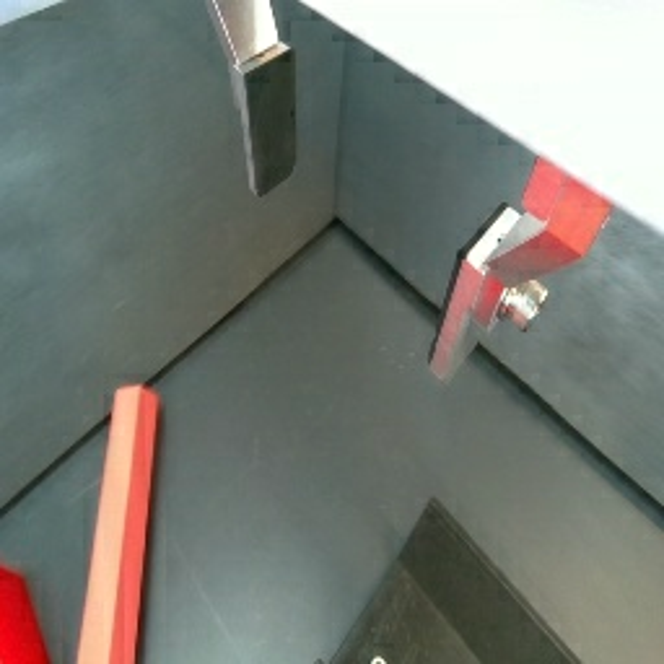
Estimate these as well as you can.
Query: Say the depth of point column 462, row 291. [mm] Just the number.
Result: 111
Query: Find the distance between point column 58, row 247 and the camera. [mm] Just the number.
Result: 290
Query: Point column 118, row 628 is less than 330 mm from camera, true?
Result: Yes
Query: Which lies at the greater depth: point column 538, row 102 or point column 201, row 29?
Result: point column 201, row 29
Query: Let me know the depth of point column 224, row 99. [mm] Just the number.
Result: 346
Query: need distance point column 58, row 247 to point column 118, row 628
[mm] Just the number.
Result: 198
